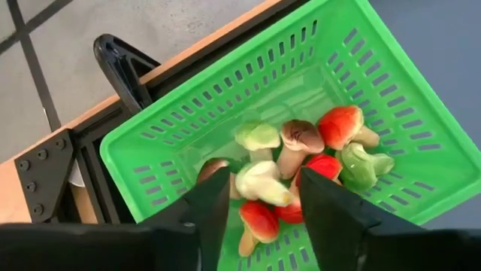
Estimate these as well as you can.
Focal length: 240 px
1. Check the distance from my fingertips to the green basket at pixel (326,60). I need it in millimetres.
98
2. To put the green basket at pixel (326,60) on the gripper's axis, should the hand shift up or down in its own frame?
up
